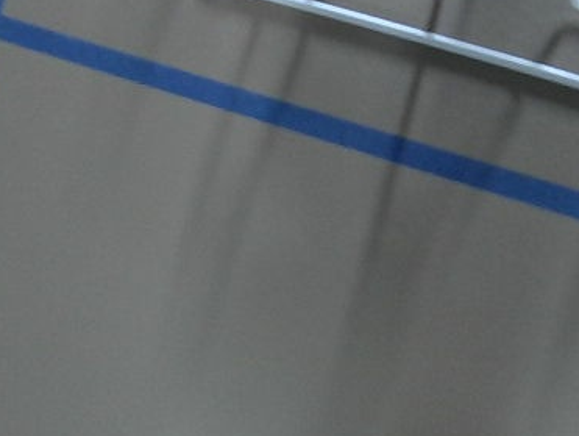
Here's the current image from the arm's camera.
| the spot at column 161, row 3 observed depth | 28.4 cm |
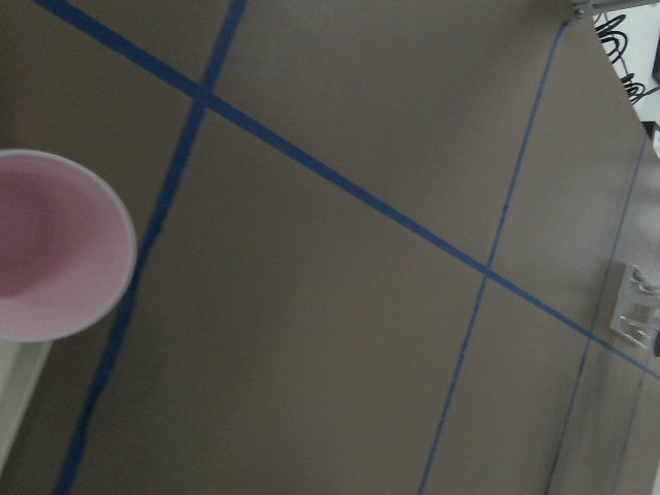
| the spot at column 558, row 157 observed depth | 66.5 cm |
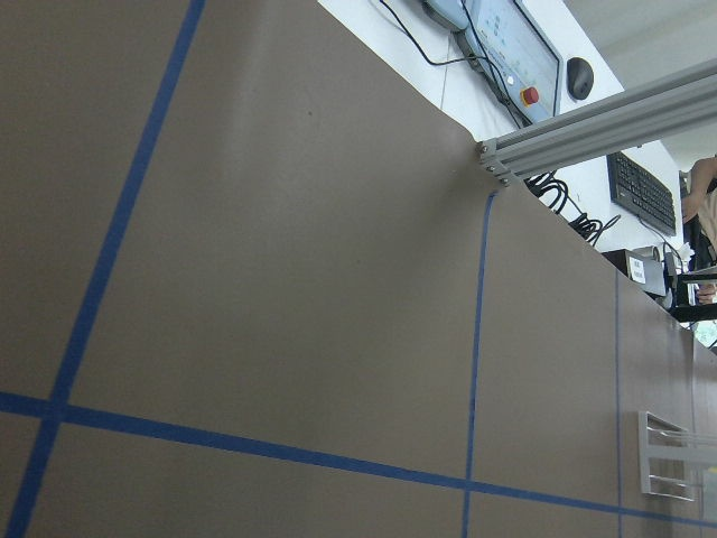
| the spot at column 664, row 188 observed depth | 152.7 cm |
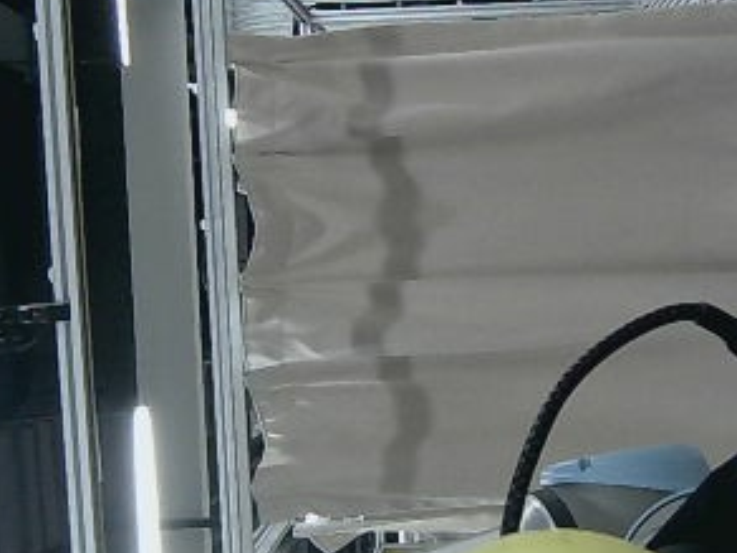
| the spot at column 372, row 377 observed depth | 200.7 cm |
